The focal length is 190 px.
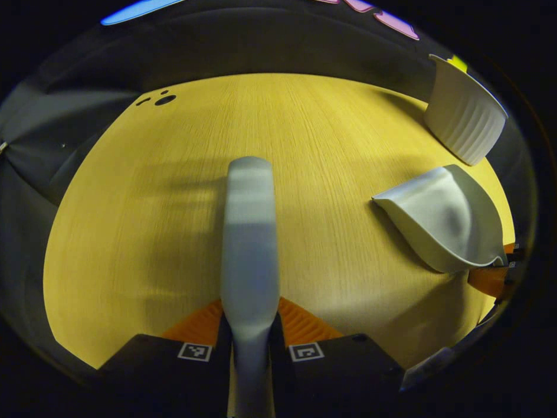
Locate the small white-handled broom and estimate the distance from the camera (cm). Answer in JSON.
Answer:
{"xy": [250, 232], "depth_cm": 11.9}

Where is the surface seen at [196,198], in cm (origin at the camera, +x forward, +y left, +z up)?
(19.1, 8.8, 1.4)

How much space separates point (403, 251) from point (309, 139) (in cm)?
19.7

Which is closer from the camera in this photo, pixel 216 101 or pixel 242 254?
pixel 242 254

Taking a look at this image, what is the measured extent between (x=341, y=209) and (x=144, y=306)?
0.229 metres

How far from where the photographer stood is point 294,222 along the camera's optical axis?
0.181m

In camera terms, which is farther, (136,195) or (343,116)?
(343,116)

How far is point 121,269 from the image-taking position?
141mm

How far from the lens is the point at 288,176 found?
0.208m

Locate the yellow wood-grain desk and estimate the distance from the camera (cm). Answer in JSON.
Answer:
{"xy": [153, 232], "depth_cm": 16.7}

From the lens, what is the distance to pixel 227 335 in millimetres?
82

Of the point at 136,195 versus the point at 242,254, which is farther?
the point at 136,195

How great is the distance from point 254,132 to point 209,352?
0.273 metres

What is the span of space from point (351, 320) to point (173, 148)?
32.3 cm

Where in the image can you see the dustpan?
(445, 223)

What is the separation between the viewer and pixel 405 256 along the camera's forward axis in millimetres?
168

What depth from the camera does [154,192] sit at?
19.2 cm

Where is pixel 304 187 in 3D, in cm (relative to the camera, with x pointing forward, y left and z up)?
(20.2, -2.9, 2.6)

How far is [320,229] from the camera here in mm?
179

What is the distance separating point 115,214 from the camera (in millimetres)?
173
